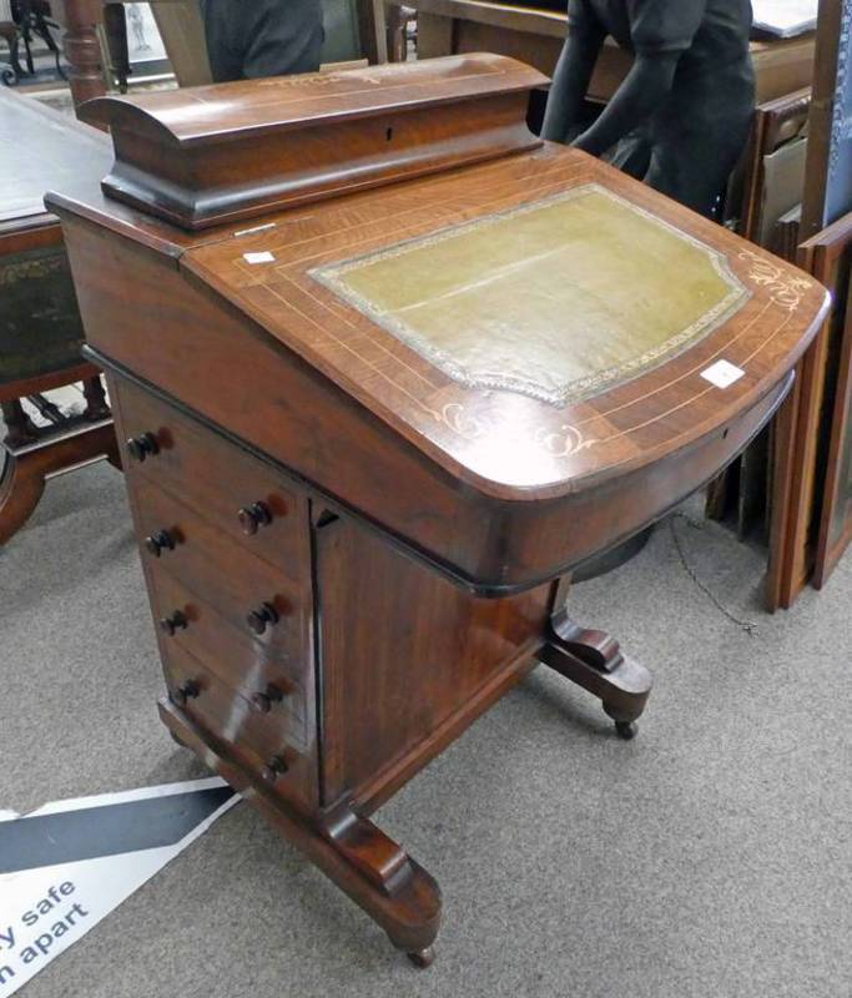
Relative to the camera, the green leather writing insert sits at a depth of 1.23 m.
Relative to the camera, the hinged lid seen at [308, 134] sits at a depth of 1.28 m.
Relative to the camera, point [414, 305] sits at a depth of 1.18 m.
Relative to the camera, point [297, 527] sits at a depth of 1.30 m.
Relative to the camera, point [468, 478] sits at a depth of 1.03 m.
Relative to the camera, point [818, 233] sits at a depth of 1.83 m.
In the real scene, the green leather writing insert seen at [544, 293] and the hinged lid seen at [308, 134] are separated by 0.28 m, point to point.
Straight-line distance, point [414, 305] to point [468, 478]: 0.22 m.
